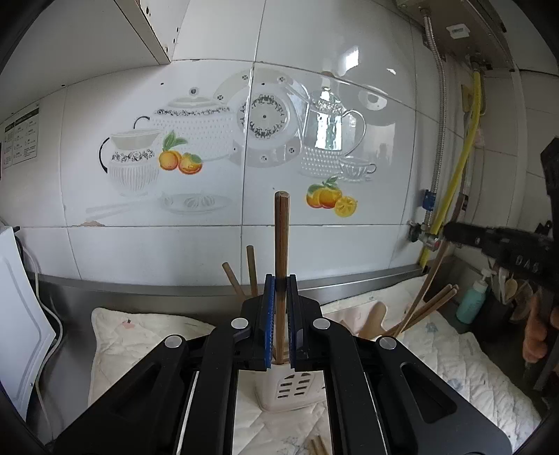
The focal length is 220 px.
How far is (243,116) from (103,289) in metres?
0.38

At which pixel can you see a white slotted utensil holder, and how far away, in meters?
(292, 390), 0.215 meters

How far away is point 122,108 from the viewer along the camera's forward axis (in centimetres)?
21.4

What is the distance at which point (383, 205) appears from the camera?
0.39m

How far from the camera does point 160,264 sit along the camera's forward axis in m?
0.31

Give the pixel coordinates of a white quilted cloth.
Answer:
(454, 364)

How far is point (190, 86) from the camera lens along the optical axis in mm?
236

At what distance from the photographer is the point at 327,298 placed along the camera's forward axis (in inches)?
15.61

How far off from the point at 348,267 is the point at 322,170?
8.06 inches

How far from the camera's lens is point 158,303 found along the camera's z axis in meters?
0.31

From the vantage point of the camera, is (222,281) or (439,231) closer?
(222,281)

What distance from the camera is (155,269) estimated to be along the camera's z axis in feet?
1.02

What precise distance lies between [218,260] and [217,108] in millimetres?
233

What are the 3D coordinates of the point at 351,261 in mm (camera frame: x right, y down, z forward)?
(141, 71, 415)

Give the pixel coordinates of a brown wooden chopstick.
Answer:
(281,231)

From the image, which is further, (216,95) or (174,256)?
(174,256)

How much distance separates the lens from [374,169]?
358mm

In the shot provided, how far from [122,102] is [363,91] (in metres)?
0.39

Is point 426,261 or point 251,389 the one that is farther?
point 426,261

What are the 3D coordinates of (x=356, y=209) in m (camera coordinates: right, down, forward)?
(0.137, -0.030, 0.376)
